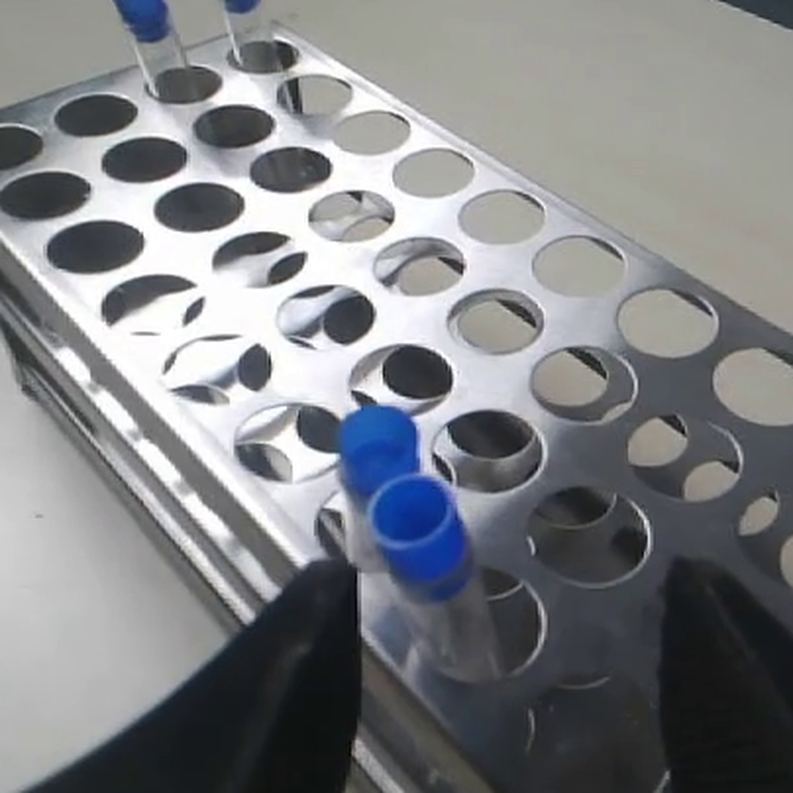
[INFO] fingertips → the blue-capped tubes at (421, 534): 1.8 centimeters
